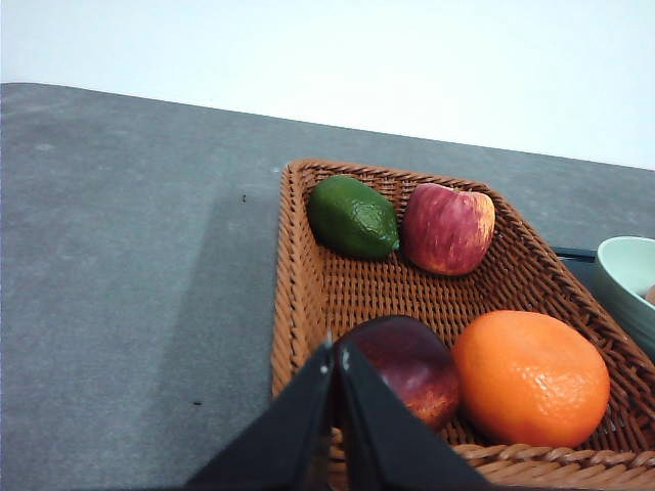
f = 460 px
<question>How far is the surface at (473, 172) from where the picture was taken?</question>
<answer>65.4 cm</answer>
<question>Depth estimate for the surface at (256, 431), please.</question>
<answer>8.2 cm</answer>
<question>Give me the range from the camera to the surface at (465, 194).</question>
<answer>35.2 cm</answer>
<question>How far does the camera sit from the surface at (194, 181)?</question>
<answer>47.7 cm</answer>
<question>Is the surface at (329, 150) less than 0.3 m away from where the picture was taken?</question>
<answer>Nope</answer>
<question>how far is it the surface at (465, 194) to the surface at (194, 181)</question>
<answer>27.5 cm</answer>
